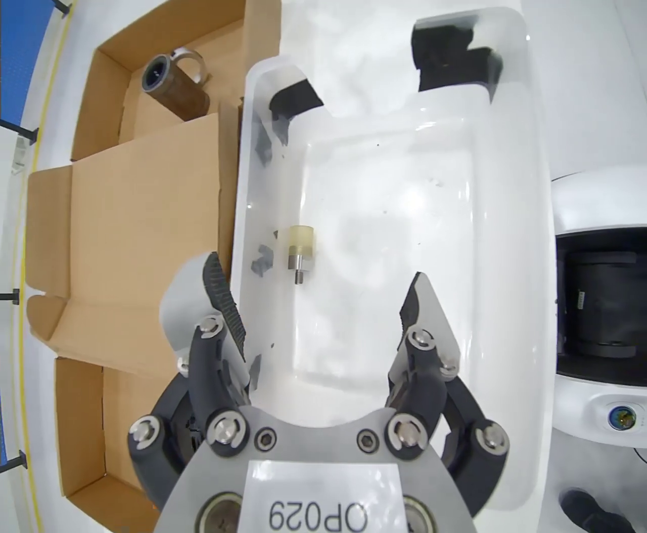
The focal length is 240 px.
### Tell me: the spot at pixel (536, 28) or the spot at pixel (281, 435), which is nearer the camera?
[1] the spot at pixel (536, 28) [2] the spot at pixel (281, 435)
2

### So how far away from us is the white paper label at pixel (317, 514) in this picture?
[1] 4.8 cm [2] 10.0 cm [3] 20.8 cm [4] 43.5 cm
1

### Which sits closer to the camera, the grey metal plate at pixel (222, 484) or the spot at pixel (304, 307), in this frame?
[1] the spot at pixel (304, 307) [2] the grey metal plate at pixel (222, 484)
2

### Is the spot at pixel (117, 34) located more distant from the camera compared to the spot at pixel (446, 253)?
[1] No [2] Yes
2

